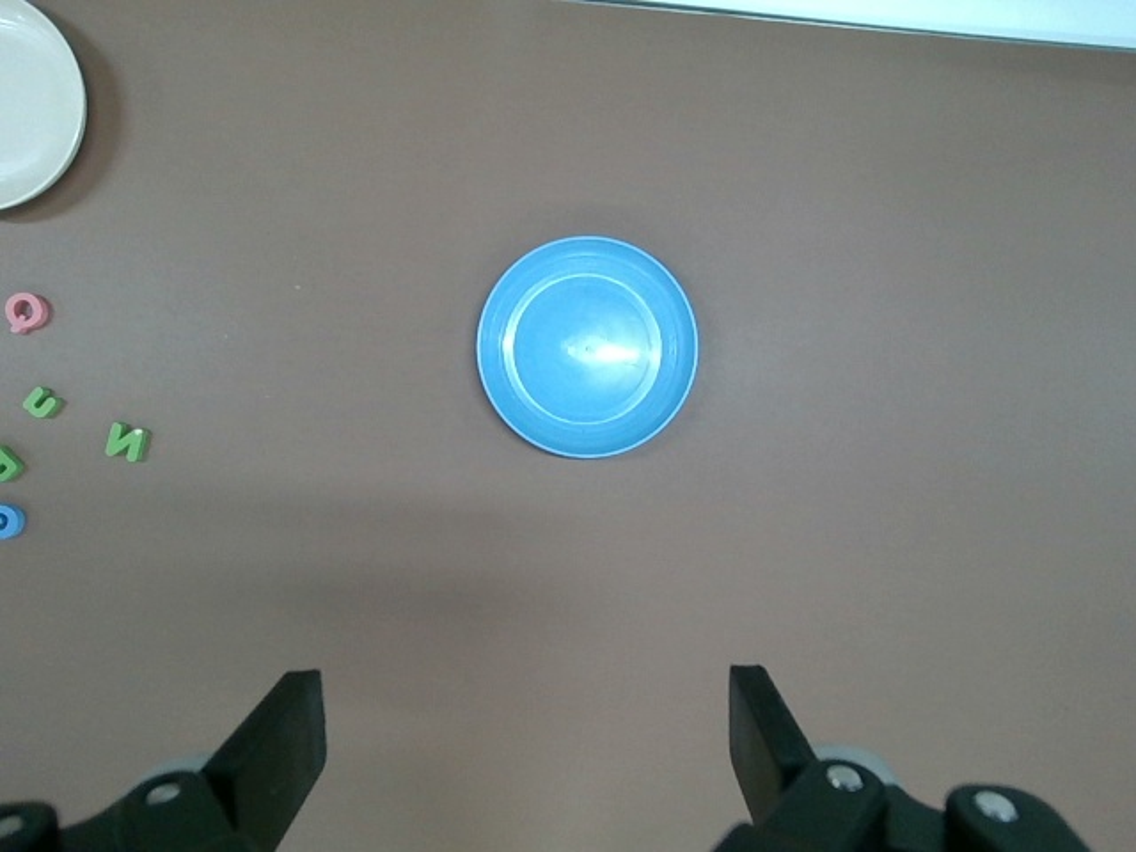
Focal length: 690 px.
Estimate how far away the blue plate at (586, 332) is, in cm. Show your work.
Actual span ≈ 19.8 cm
Opposite edges: (587, 236), (587, 457)
Span in pixels = 457 − 236 = 221 px
Distance from the camera = focal length × actual span / span in pixels = 690 × 19.8 / 221 = 61.8 cm
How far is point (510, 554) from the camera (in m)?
0.640
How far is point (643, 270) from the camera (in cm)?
62.2
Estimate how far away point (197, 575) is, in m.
0.638
